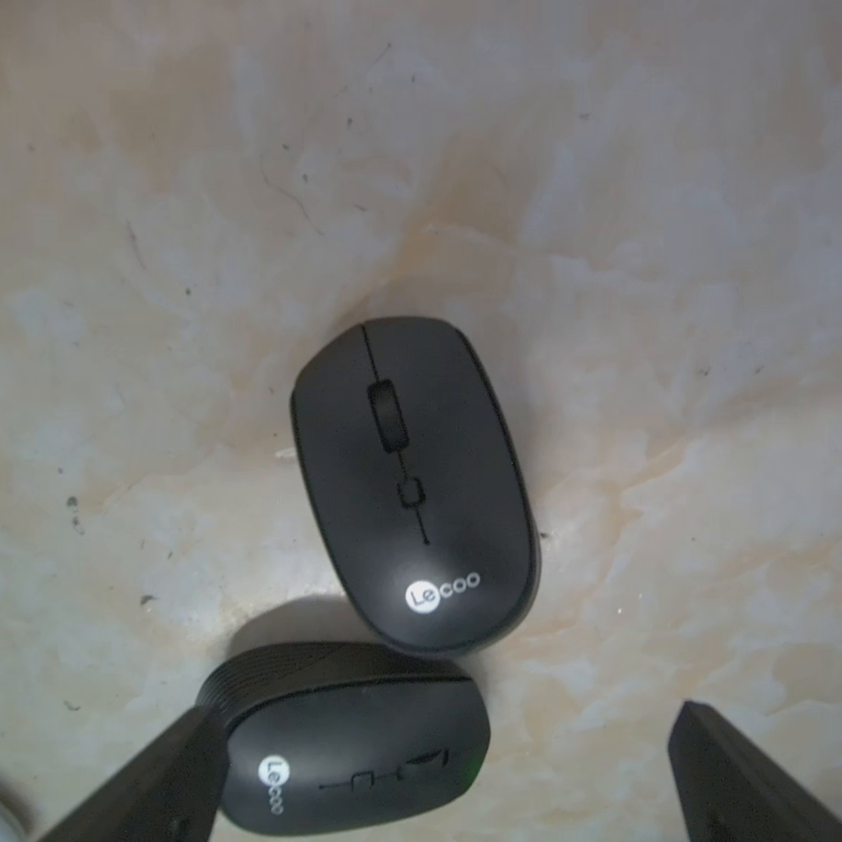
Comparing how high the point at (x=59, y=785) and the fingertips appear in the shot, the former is lower.
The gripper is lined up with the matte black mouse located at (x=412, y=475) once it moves 1 cm to the left and 3 cm up.
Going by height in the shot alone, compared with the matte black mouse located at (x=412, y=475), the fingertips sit lower.
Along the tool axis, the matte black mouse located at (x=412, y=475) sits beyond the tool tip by 4 cm.
